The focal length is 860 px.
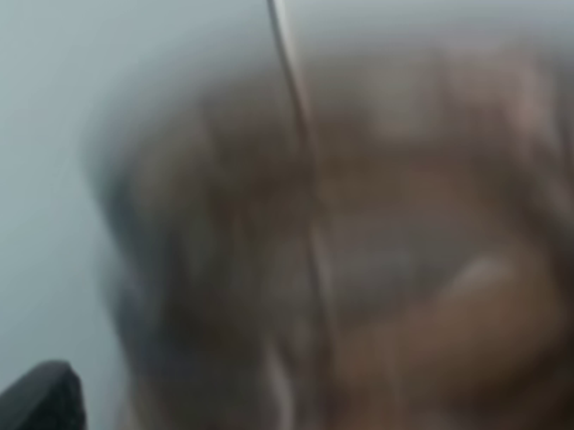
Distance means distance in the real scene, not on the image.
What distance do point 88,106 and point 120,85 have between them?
2.0cm

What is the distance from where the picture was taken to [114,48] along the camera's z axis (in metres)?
0.417

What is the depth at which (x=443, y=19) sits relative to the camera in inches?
20.23

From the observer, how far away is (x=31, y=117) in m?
0.402

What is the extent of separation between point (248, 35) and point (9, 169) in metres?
0.143

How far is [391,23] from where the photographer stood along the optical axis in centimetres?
49.8

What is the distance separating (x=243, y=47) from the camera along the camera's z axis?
18.09 inches

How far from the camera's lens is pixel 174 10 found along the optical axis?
42.9 centimetres

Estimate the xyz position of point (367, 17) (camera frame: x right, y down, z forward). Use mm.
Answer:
(46, -113, 486)

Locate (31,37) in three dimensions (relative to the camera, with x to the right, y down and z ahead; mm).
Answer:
(-115, -80, 391)

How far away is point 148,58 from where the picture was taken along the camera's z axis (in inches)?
16.92

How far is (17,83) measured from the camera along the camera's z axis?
39.3 centimetres

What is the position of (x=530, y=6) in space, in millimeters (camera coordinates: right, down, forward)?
(156, -134, 541)

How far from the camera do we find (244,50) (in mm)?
461
